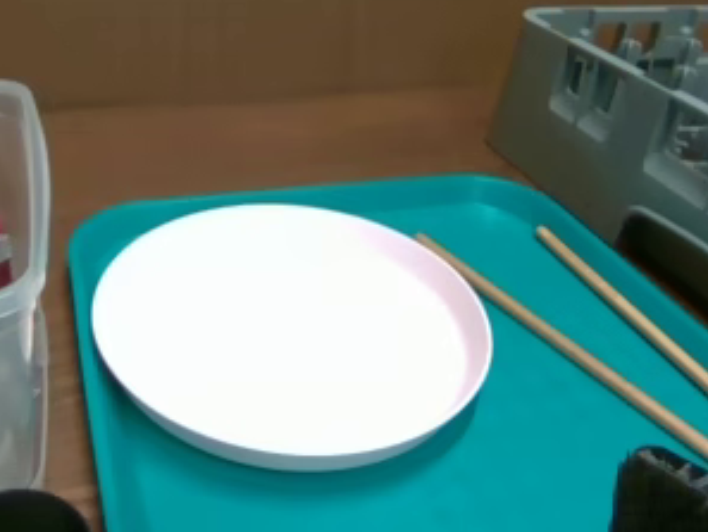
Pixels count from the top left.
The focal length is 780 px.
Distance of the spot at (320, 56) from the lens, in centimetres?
About 64.0 cm.

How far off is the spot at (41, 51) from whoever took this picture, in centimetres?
About 54.2 cm.

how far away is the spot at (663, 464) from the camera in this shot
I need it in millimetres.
About 94 mm.

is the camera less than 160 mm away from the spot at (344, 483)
No.

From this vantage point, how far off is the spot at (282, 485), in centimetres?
About 30.9 cm.

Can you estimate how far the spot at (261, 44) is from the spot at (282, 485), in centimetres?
About 40.4 cm.

